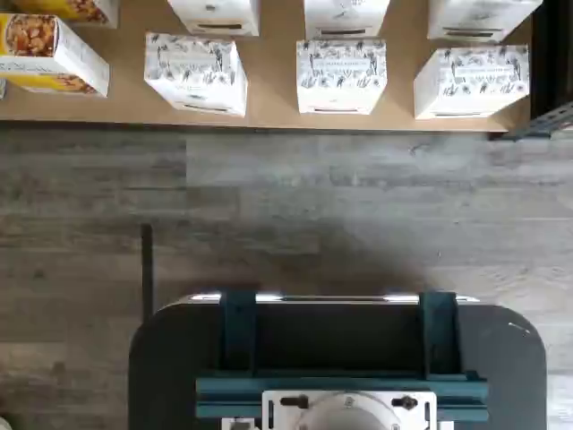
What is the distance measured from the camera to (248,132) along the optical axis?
3.301ft

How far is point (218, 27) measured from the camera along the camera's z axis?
2.989 feet

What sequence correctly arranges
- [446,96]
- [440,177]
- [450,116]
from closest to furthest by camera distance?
[446,96]
[450,116]
[440,177]

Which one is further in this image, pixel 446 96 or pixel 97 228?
pixel 97 228

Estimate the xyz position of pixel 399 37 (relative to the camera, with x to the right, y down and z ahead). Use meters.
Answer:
(0.180, -0.320, 0.928)

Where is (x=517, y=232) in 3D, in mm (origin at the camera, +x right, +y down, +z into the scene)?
(407, 14, 989)

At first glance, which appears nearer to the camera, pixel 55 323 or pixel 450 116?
pixel 450 116

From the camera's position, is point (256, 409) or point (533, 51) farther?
point (533, 51)

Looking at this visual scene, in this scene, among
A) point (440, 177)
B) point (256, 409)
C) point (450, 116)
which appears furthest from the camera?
point (440, 177)

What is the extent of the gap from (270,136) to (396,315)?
480 mm

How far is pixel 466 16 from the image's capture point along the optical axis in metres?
0.816

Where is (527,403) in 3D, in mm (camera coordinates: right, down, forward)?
(277, 212, 644)

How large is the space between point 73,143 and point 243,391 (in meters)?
0.645

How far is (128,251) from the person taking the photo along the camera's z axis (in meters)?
1.010

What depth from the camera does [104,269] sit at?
101.1cm

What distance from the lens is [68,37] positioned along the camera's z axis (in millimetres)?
770

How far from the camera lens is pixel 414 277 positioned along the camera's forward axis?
99.3 cm

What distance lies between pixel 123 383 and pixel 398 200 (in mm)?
614

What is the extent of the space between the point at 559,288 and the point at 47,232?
947mm

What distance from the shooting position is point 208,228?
1.006 meters

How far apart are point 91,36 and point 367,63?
0.505 metres

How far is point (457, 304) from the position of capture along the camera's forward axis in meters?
0.627

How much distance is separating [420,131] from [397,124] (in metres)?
0.088
